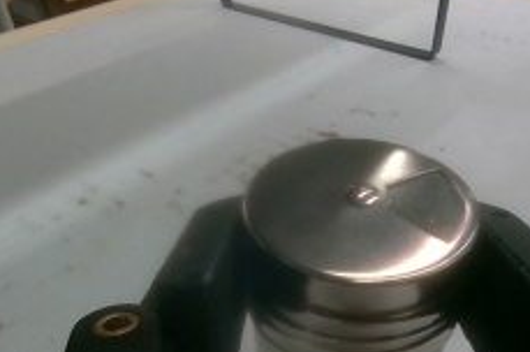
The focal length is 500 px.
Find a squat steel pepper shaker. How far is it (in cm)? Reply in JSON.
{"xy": [359, 214], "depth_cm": 7.4}
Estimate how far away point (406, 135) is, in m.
0.266
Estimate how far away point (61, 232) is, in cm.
20.7
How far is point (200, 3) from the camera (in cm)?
43.5
